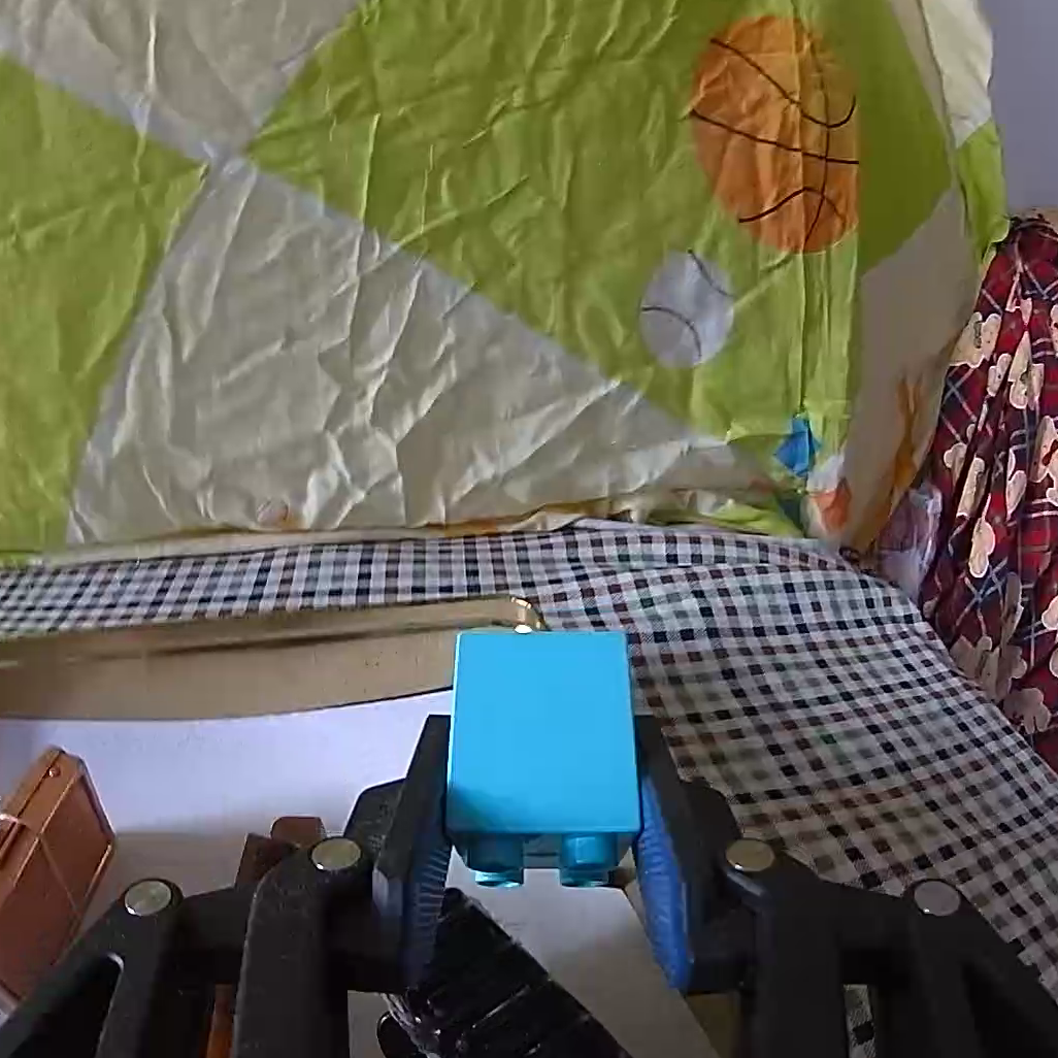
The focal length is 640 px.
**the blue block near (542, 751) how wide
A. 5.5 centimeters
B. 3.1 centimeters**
B

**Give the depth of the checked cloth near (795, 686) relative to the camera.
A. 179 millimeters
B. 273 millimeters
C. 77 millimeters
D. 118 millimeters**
B

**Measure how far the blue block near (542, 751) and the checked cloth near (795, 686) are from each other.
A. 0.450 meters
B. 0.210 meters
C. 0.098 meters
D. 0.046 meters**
B

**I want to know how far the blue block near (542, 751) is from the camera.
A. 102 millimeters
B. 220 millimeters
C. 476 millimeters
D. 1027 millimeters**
A

